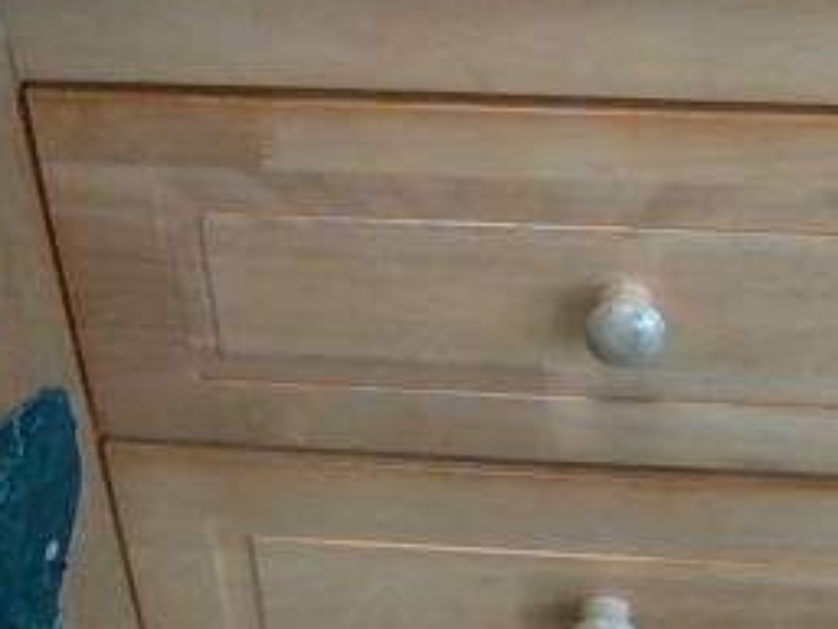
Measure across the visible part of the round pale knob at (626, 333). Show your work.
Physical span ≈ 2.5 cm
Edges: (626, 283), (626, 365)
Span in pixels = 365 - 283 = 82 px
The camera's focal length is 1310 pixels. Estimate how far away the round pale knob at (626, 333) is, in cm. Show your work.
Depth = focal length * physical span / span in pixels = 1310 * 2.5 / 82 = 39.9 cm
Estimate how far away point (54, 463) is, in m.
0.094
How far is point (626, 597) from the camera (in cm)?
48.5
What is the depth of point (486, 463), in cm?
45.7
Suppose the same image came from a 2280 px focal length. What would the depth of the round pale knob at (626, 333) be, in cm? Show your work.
Depth = focal length * physical span / span in pixels = 2280 * 2.5 / 82 = 69.5 cm
